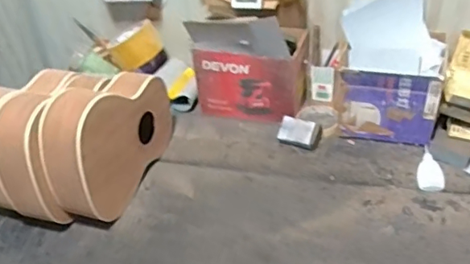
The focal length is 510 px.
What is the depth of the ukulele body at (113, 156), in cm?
85.4
